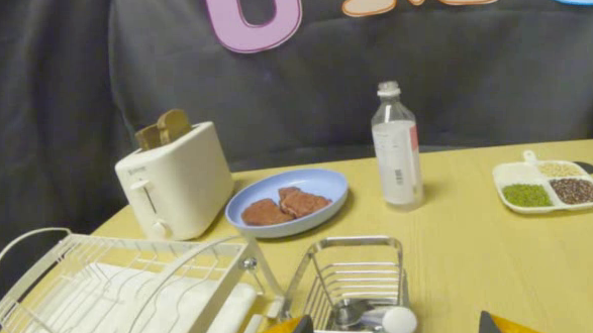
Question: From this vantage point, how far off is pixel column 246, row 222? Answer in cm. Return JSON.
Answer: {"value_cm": 50}

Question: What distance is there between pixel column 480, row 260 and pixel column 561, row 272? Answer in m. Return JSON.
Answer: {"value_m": 0.09}

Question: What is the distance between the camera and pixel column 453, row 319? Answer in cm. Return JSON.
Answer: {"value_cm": 24}

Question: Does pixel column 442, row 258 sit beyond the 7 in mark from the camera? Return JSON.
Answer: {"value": true}

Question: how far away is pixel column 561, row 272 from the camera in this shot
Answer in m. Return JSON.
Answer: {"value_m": 0.24}

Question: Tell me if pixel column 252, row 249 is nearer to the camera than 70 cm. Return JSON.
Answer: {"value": true}

